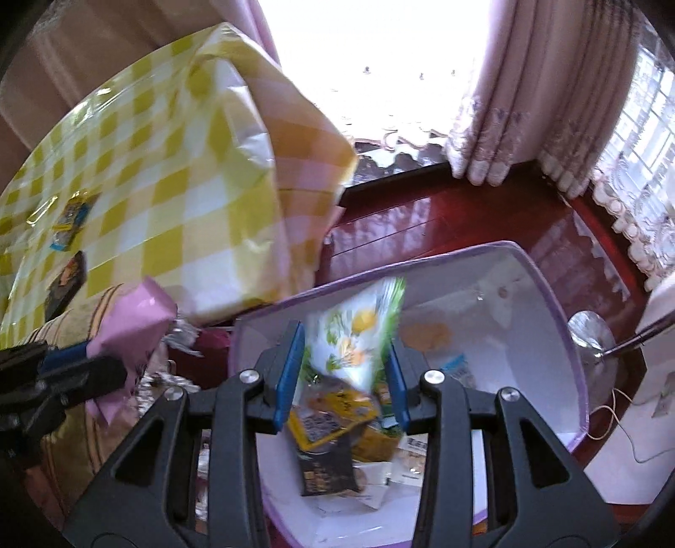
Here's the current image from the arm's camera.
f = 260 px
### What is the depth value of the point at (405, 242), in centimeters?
97.3

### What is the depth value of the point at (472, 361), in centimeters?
28.1

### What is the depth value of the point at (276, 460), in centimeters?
18.9

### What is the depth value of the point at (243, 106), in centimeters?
22.4

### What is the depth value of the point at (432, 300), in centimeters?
32.4

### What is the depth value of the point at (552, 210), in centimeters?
106.3

